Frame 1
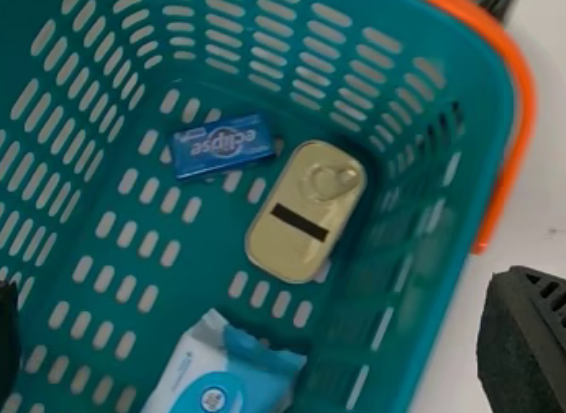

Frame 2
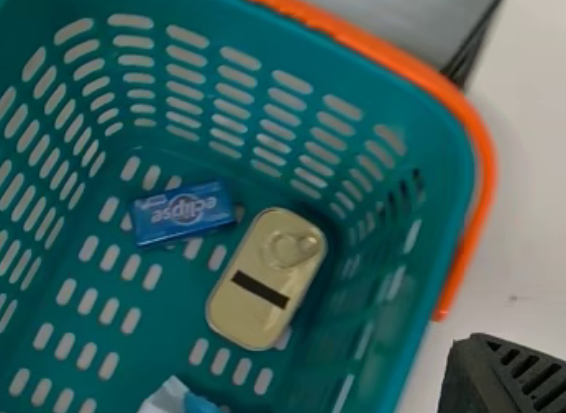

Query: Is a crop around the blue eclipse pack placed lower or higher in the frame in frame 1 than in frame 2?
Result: Higher.
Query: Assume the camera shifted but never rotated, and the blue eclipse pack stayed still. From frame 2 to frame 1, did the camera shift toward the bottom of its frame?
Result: Yes.
